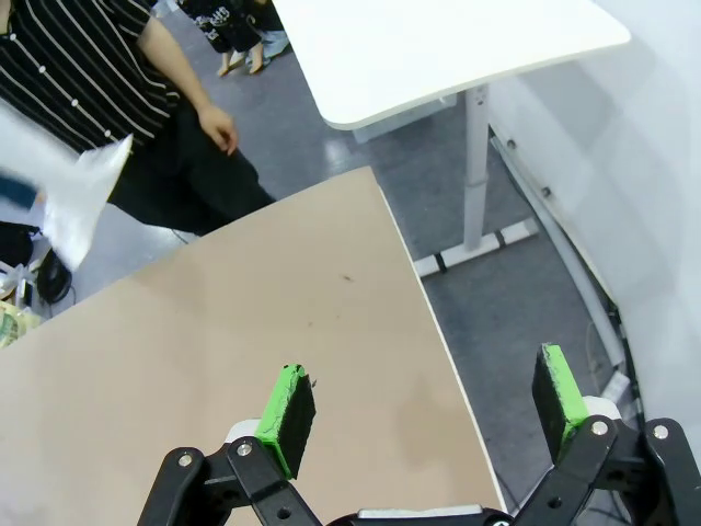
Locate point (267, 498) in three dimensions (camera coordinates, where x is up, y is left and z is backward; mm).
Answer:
(-48, 17, -76)

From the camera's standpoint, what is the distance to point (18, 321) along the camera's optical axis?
1.624 m

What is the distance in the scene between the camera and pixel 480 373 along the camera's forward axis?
1140 millimetres

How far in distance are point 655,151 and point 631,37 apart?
244mm

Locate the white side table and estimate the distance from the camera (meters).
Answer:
[438, 45], 0.615 meters

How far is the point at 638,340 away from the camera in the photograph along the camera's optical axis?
908 millimetres

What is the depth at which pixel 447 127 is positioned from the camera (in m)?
1.671

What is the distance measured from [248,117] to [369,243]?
1906mm

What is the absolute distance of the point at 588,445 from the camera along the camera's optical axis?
0.234 ft

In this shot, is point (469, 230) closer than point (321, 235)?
No

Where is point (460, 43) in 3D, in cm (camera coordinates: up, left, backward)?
(41.2, -20.6, -60.9)

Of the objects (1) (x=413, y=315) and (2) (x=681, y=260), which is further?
(2) (x=681, y=260)

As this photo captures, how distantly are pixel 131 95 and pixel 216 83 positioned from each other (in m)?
2.059

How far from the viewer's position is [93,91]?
513 mm

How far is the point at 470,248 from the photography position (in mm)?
1301

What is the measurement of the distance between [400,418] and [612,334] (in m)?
0.985

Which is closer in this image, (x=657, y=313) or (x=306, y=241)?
(x=306, y=241)

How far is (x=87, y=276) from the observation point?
6.206ft
